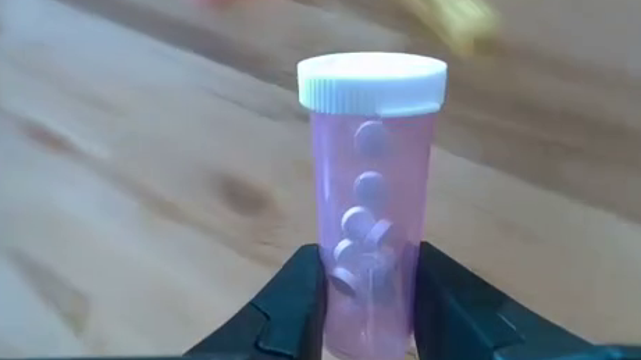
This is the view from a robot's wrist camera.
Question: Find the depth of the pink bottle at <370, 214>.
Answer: 84 mm

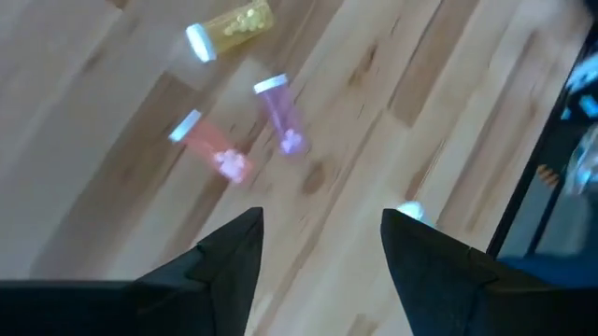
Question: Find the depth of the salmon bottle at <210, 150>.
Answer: 244 mm

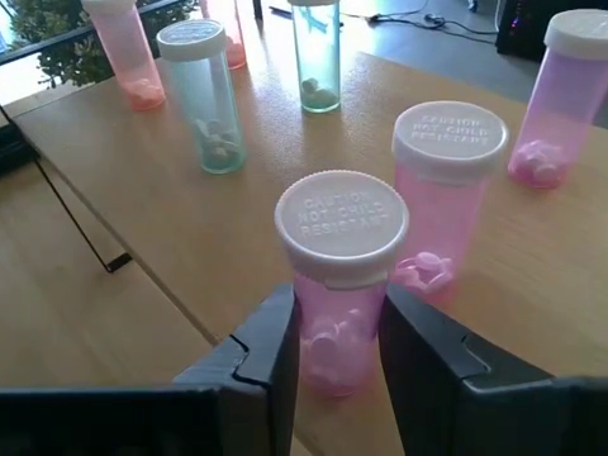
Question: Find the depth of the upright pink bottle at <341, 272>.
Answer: 78 mm

